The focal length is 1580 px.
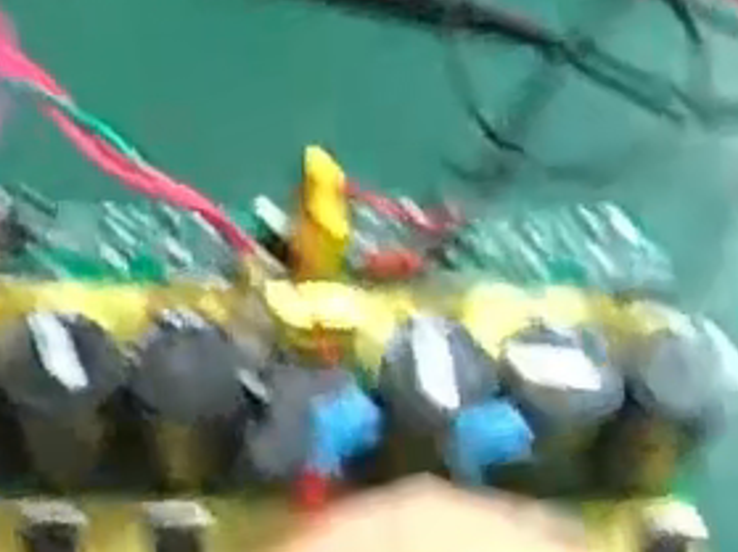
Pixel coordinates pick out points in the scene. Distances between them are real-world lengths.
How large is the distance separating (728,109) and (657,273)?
2.77 inches

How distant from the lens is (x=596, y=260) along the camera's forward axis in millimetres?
459

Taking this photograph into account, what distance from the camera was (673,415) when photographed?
405mm

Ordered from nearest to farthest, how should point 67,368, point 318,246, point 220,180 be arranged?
point 67,368 → point 318,246 → point 220,180

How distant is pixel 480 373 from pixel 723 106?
0.506ft

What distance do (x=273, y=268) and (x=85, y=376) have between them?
0.235ft

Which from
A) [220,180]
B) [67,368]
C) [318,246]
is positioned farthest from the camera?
[220,180]

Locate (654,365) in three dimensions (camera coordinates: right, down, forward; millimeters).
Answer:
(71, 23, 400)

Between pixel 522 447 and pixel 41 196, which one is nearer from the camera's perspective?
pixel 522 447

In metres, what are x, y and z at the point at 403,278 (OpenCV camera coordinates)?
(0.010, 0.001, 0.450)

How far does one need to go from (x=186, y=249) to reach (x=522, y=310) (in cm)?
9.7

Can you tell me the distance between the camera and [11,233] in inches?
17.45

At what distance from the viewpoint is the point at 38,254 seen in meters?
0.441

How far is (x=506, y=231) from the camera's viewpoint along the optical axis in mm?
464

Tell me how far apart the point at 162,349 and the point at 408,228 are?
0.322ft

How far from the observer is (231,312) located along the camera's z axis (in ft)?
1.415

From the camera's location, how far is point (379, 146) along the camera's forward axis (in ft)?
1.542

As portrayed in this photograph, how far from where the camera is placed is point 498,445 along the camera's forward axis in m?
0.375

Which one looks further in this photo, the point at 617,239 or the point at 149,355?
the point at 617,239

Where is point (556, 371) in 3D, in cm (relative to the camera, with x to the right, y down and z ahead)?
(4.5, 2.3, 38.5)

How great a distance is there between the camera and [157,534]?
390 mm

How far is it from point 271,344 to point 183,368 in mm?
53
